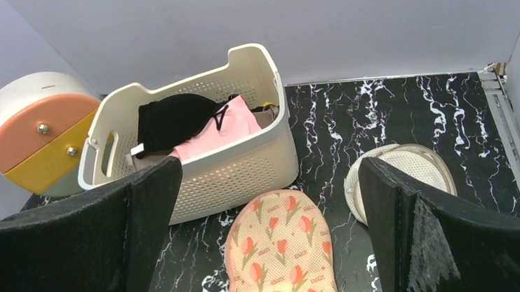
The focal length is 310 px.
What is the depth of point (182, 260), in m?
0.570
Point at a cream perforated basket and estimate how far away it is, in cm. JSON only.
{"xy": [249, 169], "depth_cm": 52.4}
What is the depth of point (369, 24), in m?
0.676
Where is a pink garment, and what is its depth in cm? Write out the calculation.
Location: (238, 124)
Edges: (172, 151), (250, 112)
Apparent size = √((250 − 172)² + (151 − 112)²) = 87 px
Actual size ≈ 16.4 cm
Depth = focal length × actual size ÷ apparent size = 310 × 16.4 ÷ 87 = 58.4 cm
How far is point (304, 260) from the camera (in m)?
0.489
